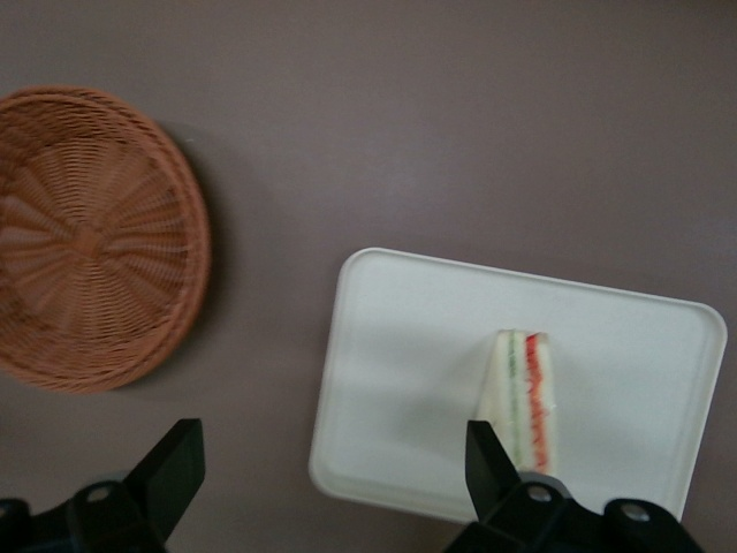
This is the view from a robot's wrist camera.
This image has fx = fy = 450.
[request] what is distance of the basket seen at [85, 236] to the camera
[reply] It's about 45.9 cm away.
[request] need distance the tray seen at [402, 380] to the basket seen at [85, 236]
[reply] I'd say 36.0 cm.
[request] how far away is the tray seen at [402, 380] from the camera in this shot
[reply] It's about 46.2 cm away.
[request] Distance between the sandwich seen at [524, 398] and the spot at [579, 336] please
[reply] Roughly 8.9 cm in a straight line.
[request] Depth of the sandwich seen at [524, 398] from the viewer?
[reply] The depth is 41.6 cm.
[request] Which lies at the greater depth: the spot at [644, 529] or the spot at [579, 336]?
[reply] I think the spot at [579, 336].
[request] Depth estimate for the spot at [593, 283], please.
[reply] It's about 44.0 cm away.
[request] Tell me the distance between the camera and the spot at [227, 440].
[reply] That's 48.4 cm.
